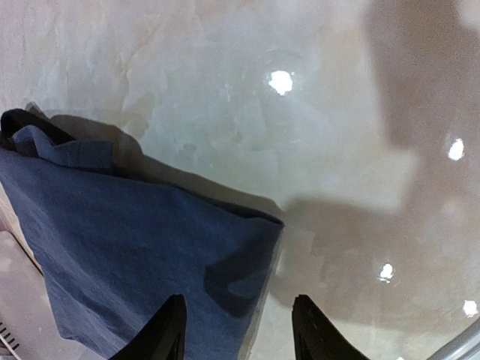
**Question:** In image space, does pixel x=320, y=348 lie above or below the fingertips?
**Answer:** Below.

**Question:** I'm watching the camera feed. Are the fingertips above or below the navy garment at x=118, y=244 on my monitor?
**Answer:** Below.

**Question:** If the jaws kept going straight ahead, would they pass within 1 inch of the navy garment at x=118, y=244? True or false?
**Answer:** False.

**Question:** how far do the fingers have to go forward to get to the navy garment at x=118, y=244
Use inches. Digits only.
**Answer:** 0.9

